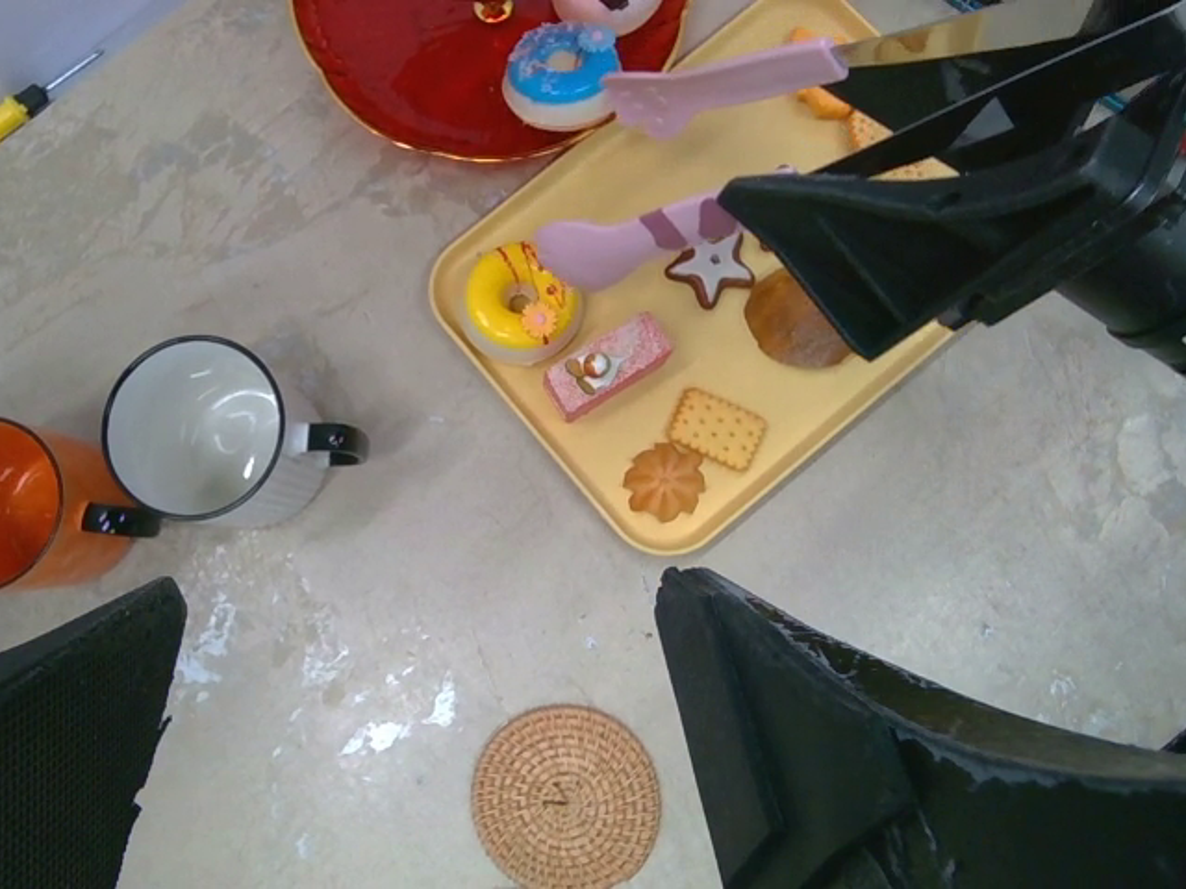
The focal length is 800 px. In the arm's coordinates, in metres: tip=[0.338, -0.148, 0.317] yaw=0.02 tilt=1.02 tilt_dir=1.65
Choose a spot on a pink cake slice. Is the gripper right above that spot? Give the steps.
Pink cake slice: pixel (634, 343)
Where the gripper would land: (508, 598)
Gap right in the image ≈ 0.069 m
Gap up in the image ≈ 0.133 m
Image right, in the arm's axes = (cos(yaw), sin(yaw)) = (cos(0.02), sin(0.02)) = (1.000, 0.020)
Image up, in the arm's axes = (-sin(yaw), cos(yaw)) = (-0.020, 1.000)
Move = gap right × image right + gap up × image up = 0.069 × (1.000, 0.020) + 0.133 × (-0.020, 1.000) = (0.066, 0.134) m
Target = tip + move = (0.338, -0.148) + (0.066, 0.134) = (0.404, -0.014) m
Distance to move = √(0.066² + 0.134²) = 0.149 m
Lined up (within 0.02 m)? 0.149 ≥ 0.02, so no
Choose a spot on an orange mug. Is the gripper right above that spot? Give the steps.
Orange mug: pixel (13, 513)
Where the gripper would land: (508, 598)
Gap right in the image ≈ -0.285 m
Gap up in the image ≈ 0.046 m
Image right, in the arm's axes = (cos(yaw), sin(yaw)) = (cos(0.02), sin(0.02)) = (1.000, 0.020)
Image up, in the arm's axes = (-sin(yaw), cos(yaw)) = (-0.020, 1.000)
Move = gap right × image right + gap up × image up = -0.285 × (1.000, 0.020) + 0.046 × (-0.020, 1.000) = (-0.286, 0.040) m
Target = tip + move = (0.338, -0.148) + (-0.286, 0.040) = (0.052, -0.108) m
Distance to move = √((-0.286)² + 0.040²) = 0.289 m
Lined up (within 0.02 m)? 0.289 ≥ 0.02, so no
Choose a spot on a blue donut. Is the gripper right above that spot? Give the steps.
Blue donut: pixel (558, 87)
Where the gripper would land: (508, 598)
Gap right in the image ≈ 0.031 m
Gap up in the image ≈ 0.276 m
Image right, in the arm's axes = (cos(yaw), sin(yaw)) = (cos(0.02), sin(0.02)) = (1.000, 0.020)
Image up, in the arm's axes = (-sin(yaw), cos(yaw)) = (-0.020, 1.000)
Move = gap right × image right + gap up × image up = 0.031 × (1.000, 0.020) + 0.276 × (-0.020, 1.000) = (0.025, 0.277) m
Target = tip + move = (0.338, -0.148) + (0.025, 0.277) = (0.363, 0.129) m
Distance to move = √(0.025² + 0.277²) = 0.278 m
Lined up (within 0.02 m)? 0.278 ≥ 0.02, so no
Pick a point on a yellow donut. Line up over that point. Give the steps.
Yellow donut: pixel (519, 304)
Where the gripper would land: (508, 598)
Gap right in the image ≈ 0.008 m
Gap up in the image ≈ 0.158 m
Image right, in the arm's axes = (cos(yaw), sin(yaw)) = (cos(0.02), sin(0.02)) = (1.000, 0.020)
Image up, in the arm's axes = (-sin(yaw), cos(yaw)) = (-0.020, 1.000)
Move = gap right × image right + gap up × image up = 0.008 × (1.000, 0.020) + 0.158 × (-0.020, 1.000) = (0.005, 0.158) m
Target = tip + move = (0.338, -0.148) + (0.005, 0.158) = (0.343, 0.010) m
Distance to move = √(0.005² + 0.158²) = 0.158 m
Lined up to begin with (within 0.02 m)? 0.158 ≥ 0.02, so no
